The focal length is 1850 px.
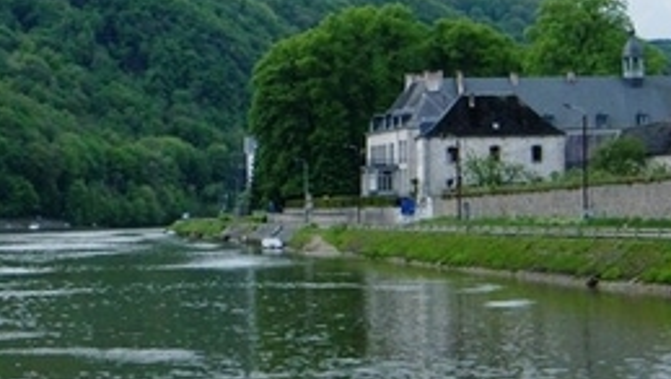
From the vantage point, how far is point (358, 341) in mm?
37587

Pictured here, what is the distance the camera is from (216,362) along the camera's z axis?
3339 cm

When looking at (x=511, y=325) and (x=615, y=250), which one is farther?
(x=615, y=250)

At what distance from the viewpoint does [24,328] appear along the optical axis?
4164 centimetres

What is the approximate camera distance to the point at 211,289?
57212mm

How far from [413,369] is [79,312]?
1700 centimetres

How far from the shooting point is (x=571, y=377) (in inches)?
1190

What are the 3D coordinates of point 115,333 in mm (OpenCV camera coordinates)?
(-4775, 3122, 39979)

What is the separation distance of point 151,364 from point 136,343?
446 centimetres

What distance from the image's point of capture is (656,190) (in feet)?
221

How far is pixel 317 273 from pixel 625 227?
500 inches

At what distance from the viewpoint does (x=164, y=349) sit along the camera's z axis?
36131mm

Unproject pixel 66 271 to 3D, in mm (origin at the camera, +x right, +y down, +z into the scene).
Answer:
(-10624, 3221, 72592)

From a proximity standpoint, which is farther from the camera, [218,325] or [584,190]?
[584,190]

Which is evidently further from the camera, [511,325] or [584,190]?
[584,190]

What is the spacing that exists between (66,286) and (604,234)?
1746 cm

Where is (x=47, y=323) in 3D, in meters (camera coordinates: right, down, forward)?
(-6.78, 3.15, 43.35)

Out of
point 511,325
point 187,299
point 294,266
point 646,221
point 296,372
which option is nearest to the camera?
point 296,372

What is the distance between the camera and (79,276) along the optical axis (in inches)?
2664

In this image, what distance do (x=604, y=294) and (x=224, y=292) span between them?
446 inches

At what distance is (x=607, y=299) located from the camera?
50.1m

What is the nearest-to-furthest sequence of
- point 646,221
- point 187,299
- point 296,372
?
point 296,372 < point 187,299 < point 646,221

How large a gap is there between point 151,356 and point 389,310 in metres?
13.5
